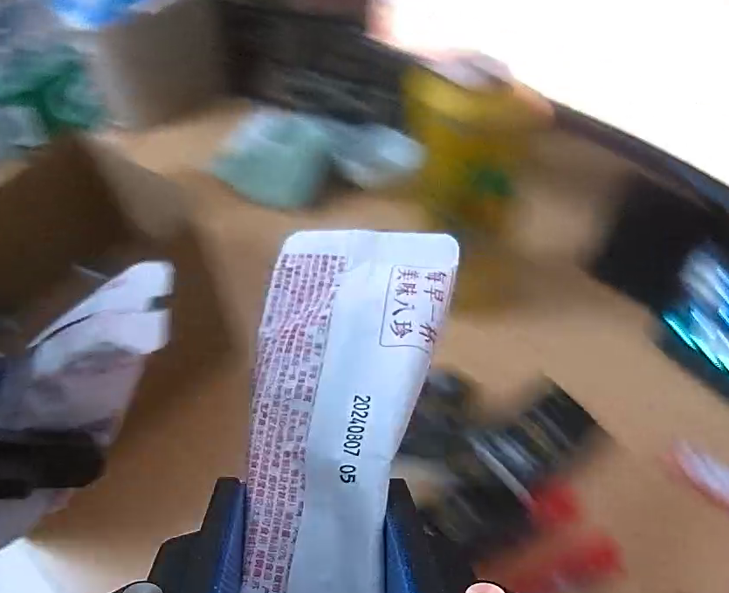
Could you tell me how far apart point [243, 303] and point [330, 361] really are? 256 mm.
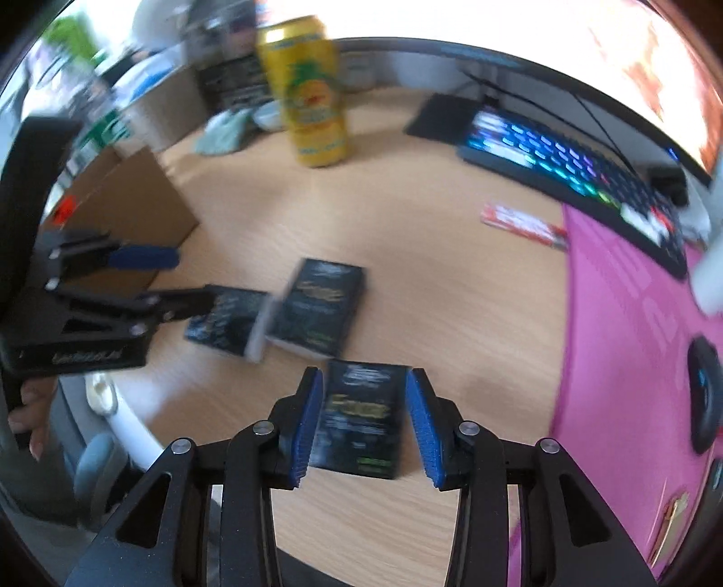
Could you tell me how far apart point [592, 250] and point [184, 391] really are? 358 mm.
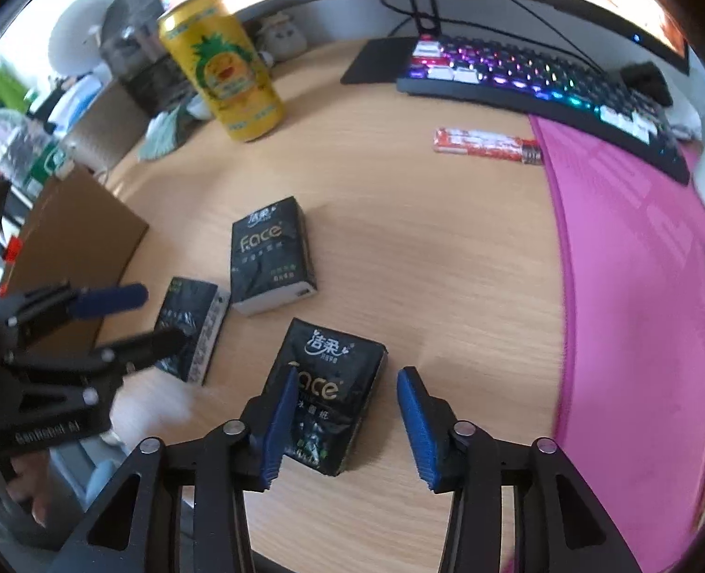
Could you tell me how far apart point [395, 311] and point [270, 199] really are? 128 mm.
